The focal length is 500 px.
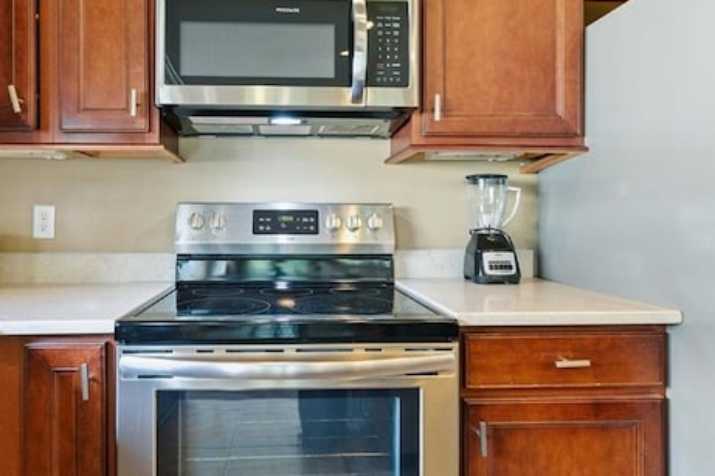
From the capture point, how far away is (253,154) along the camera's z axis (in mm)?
1784

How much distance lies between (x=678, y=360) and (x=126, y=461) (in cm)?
133

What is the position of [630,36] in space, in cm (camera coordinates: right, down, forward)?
(73, -55, 143)

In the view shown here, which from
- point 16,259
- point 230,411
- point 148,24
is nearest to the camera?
point 230,411

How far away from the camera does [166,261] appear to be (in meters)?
1.73

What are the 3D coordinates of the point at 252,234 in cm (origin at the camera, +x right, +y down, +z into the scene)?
(-37, -1, 173)

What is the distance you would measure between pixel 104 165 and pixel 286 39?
2.67 ft

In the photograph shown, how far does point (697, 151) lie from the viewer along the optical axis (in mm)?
1221

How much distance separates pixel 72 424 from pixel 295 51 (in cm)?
112

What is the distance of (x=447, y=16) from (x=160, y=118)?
92 centimetres

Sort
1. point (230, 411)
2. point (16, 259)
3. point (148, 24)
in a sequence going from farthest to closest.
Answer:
point (16, 259)
point (148, 24)
point (230, 411)

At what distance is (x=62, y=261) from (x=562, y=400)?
1.60 metres

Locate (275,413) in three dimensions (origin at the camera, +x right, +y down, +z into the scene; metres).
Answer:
(-0.20, 0.41, 1.19)

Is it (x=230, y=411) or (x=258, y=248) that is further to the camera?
(x=258, y=248)

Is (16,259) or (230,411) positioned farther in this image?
(16,259)

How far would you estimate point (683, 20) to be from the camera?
1256mm

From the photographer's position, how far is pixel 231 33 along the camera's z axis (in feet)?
4.57

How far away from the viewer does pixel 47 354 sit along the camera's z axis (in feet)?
3.59

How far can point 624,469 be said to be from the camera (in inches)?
52.6

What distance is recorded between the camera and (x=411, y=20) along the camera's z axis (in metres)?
1.48

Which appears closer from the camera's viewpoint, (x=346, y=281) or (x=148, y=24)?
(x=148, y=24)

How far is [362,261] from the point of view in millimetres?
1791

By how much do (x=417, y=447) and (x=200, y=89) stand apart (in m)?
1.10
